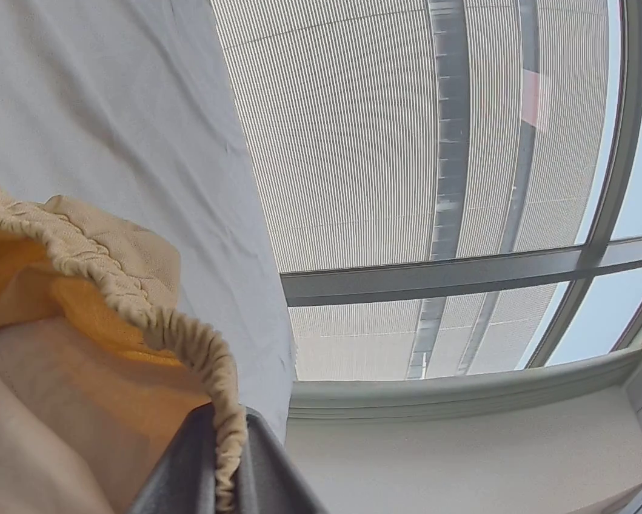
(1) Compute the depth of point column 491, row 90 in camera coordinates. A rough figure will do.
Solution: 107 cm.
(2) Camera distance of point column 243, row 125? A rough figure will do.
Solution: 109 cm.
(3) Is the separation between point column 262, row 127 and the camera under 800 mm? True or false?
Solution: False.
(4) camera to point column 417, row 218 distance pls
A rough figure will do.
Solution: 141 cm.
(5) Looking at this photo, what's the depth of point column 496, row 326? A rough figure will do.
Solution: 173 cm.
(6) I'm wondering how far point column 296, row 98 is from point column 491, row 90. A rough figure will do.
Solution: 73 cm.
